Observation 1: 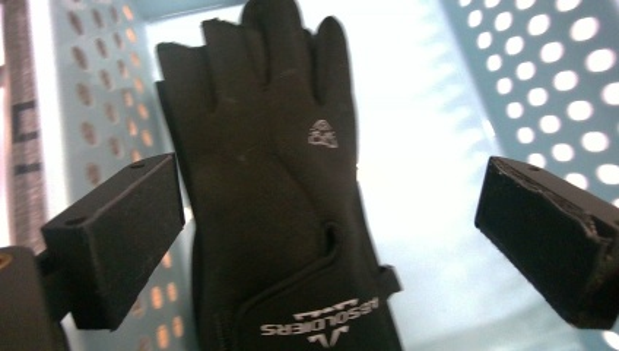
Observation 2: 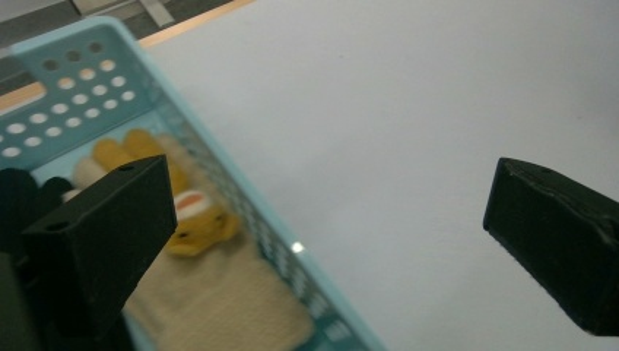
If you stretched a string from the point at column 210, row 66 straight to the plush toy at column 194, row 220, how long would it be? From the point at column 210, row 66 to the plush toy at column 194, row 220 it is 16.7 cm.
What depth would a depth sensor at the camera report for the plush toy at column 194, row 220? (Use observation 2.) From the lens, the plush toy at column 194, row 220 is about 21.3 cm away.
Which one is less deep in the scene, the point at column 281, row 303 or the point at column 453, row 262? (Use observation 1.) Between the point at column 453, row 262 and the point at column 281, row 303, the nearer to the camera turns out to be the point at column 281, row 303.
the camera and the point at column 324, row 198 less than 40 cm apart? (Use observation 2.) yes
